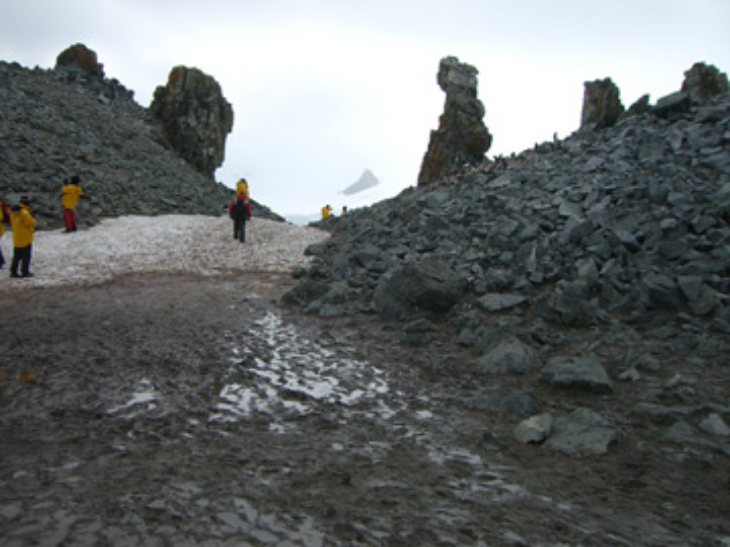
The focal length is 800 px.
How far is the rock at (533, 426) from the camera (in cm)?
535.0
